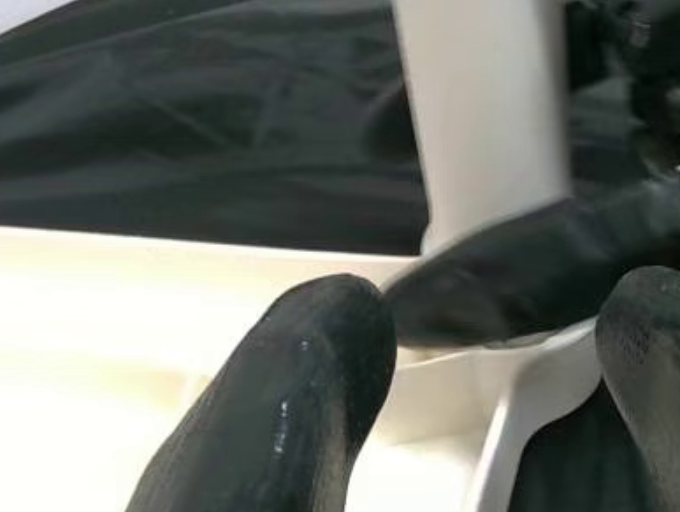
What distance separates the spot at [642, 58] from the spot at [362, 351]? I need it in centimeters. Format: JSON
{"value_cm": 9.4}

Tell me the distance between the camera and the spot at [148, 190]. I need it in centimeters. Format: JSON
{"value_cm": 31.9}

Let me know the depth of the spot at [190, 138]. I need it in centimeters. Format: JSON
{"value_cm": 33.7}

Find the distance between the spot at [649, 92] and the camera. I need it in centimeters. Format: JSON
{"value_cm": 14.1}

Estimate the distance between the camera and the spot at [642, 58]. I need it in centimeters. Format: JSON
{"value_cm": 13.9}

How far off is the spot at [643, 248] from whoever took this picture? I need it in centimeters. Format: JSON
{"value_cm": 12.3}

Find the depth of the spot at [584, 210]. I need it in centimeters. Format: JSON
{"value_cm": 12.7}

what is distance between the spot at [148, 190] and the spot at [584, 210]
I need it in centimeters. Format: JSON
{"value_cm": 23.1}

